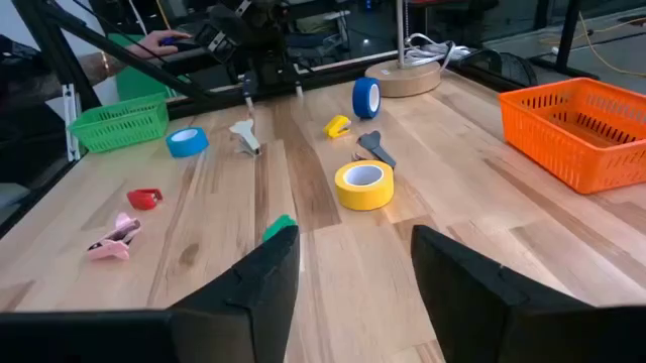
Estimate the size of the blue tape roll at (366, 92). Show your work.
Actual span: about 5.9 cm
Edges: (366, 78), (366, 117)
Span in pixels = 117 - 78 = 39 px
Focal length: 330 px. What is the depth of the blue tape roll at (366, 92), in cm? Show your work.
Depth = focal length * actual span / span in pixels = 330 * 5.9 / 39 = 49.9 cm
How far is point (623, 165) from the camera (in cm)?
27.9
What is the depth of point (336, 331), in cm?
23.1
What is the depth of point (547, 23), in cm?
395.8
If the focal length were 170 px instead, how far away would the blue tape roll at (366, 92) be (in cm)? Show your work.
Depth = focal length * actual span / span in pixels = 170 * 5.9 / 39 = 25.7 cm
